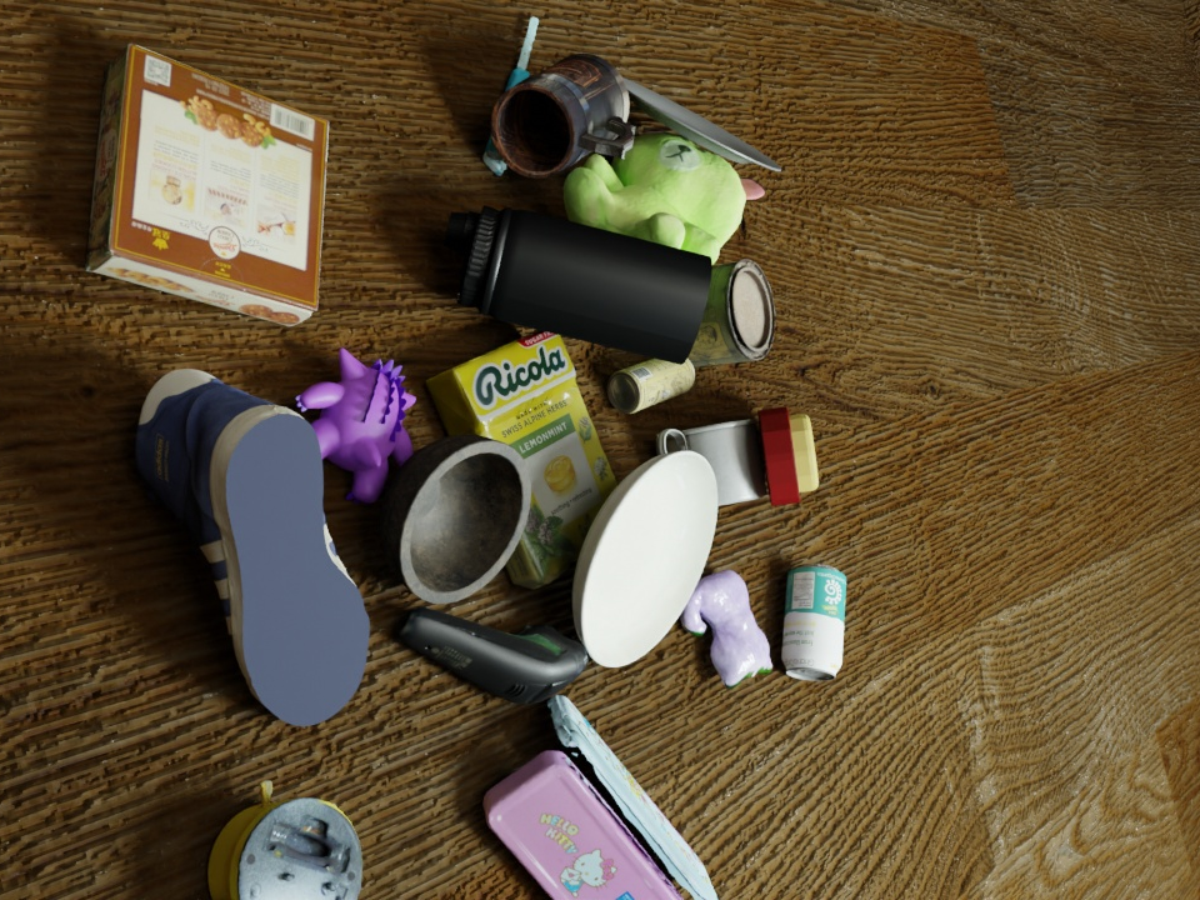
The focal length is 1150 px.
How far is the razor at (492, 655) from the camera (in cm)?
83.1
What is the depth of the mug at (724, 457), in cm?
99.0
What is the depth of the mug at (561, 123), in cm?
93.6
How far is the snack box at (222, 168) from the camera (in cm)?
75.0
